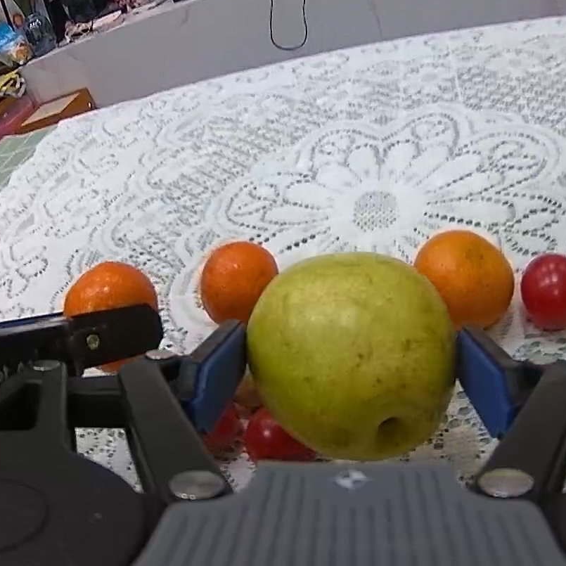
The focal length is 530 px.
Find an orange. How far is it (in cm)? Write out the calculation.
Pixel: (467, 268)
Edge pixels: (440, 233), (498, 319)
Size in pixels = sqrt((498 - 440)^2 + (319 - 233)^2) = 104 px
Real size: about 4.5 cm
Distance from the camera = focal length * real size / size in pixels = 530 * 4.5 / 104 = 22.9 cm
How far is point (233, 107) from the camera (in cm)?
50.1
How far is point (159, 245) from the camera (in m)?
0.341
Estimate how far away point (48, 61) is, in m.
1.855
